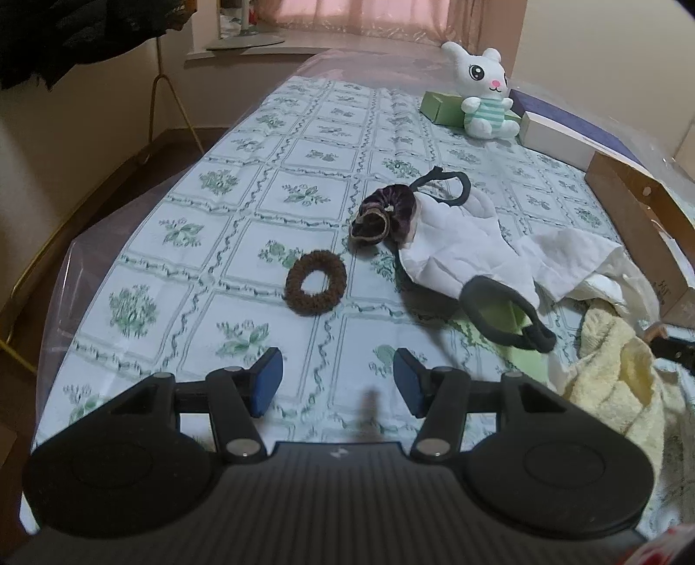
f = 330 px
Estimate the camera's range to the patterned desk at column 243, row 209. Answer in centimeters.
Roughly 30.1 cm.
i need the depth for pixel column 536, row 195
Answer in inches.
15.4 in.
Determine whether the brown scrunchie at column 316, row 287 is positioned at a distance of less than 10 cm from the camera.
no
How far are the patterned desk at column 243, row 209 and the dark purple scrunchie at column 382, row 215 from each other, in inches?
About 5.4 in apart.
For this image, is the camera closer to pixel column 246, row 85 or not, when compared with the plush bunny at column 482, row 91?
no
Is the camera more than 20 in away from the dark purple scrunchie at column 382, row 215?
no
